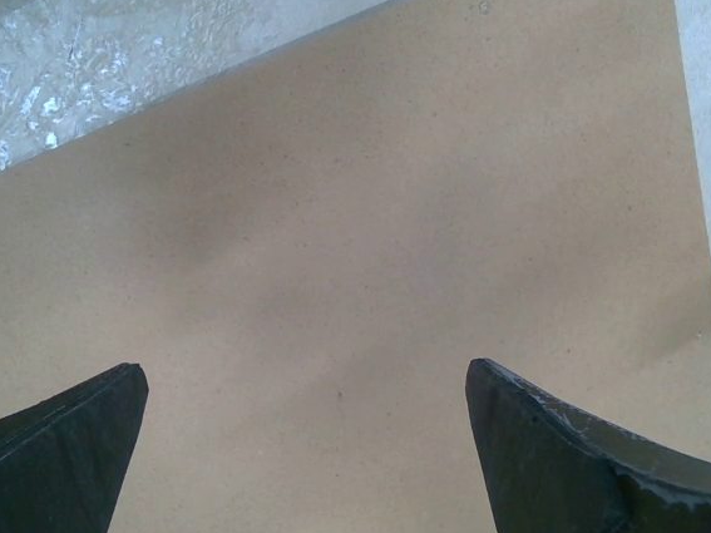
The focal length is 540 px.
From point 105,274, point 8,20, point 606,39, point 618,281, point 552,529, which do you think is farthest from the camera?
point 618,281

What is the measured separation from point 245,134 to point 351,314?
0.303 ft

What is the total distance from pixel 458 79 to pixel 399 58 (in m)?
0.027

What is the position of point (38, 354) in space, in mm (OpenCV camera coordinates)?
(-136, 38, 223)

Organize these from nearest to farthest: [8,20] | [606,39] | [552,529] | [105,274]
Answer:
1. [552,529]
2. [8,20]
3. [105,274]
4. [606,39]

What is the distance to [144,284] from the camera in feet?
0.740

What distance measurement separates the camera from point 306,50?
0.216m

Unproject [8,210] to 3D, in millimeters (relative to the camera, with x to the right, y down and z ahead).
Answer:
(-137, -22, 206)

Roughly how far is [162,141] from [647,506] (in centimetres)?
20.1

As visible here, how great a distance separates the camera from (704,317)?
295 millimetres

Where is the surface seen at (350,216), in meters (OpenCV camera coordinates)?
(-0.003, -0.022, 0.237)

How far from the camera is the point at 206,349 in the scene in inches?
9.41

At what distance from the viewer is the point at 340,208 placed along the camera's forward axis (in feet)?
0.773

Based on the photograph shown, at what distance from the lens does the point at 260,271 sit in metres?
0.235

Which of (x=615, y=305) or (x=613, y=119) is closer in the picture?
(x=613, y=119)

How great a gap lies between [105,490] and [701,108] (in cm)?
29.2

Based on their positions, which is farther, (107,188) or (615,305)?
(615,305)

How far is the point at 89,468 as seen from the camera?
10.9 centimetres

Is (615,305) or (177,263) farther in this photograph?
(615,305)

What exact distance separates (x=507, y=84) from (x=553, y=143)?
35mm

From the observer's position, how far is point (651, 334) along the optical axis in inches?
11.42

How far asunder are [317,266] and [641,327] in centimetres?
17.7

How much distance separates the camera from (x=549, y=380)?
28.4cm
